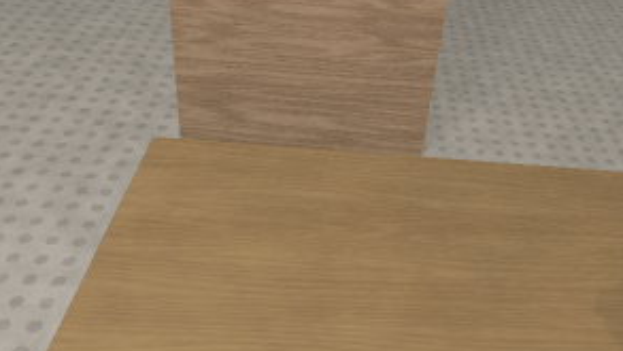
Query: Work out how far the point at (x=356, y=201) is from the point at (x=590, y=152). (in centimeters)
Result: 135.7
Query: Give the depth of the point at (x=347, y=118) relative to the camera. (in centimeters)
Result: 159.2
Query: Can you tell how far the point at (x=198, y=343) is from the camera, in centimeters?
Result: 45.5
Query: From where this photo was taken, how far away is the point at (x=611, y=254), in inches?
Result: 20.7
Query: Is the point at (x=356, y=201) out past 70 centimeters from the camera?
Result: no
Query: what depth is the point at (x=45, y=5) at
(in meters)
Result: 2.245
